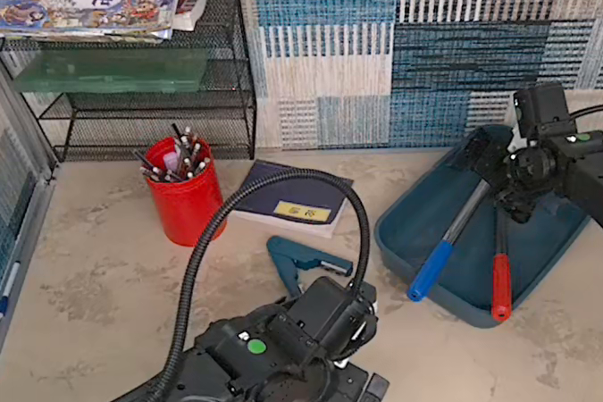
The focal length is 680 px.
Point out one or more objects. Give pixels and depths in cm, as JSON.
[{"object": "black wire mesh shelf", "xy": [223, 106], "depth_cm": 118.2}]
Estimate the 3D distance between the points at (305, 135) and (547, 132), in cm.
53.1
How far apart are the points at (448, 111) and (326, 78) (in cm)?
23.2
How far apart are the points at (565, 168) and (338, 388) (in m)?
0.347
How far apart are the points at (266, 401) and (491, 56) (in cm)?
77.6
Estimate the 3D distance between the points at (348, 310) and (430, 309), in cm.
42.8
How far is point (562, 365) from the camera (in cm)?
96.9
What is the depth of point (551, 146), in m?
0.773
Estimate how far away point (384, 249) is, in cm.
101.2
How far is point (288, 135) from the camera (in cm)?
124.2
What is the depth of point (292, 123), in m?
1.220
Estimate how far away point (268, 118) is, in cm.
121.6
